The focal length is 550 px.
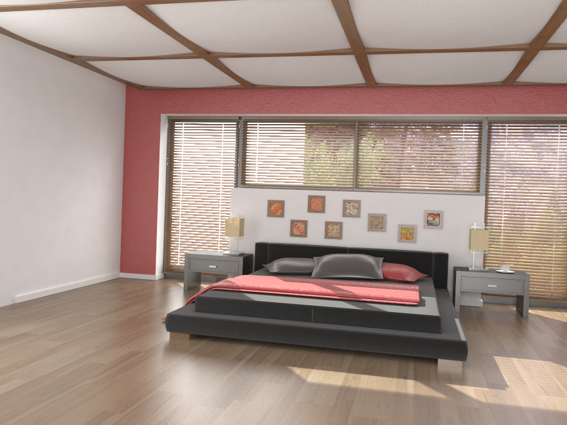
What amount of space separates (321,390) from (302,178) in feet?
12.7

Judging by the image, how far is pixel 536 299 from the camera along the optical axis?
239 inches

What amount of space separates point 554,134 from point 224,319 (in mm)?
4313

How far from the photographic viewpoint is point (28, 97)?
5.31 meters

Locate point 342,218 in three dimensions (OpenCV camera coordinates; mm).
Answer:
(680, 71, 6315)

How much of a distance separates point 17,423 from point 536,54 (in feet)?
14.7

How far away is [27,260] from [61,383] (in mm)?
2642

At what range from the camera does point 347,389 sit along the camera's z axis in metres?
3.19

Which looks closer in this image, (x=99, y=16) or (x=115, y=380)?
(x=115, y=380)

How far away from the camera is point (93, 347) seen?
388 cm

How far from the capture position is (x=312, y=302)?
4.20 metres

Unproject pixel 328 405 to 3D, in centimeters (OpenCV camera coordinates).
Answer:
(24, 103, 294)

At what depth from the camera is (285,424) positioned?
8.77 feet

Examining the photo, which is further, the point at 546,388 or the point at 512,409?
the point at 546,388

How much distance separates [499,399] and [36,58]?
4997 millimetres

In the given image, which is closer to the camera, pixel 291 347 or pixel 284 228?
pixel 291 347

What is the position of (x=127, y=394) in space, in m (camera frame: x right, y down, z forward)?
(-0.85, 0.99, 3.00)

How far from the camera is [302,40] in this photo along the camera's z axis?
4.30 metres

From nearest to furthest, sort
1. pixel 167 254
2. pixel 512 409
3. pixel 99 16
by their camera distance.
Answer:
pixel 512 409 < pixel 99 16 < pixel 167 254

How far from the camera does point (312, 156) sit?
6683 mm

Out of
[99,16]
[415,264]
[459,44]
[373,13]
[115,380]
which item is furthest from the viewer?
[415,264]

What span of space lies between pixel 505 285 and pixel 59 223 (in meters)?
4.66

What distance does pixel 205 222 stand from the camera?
707 cm
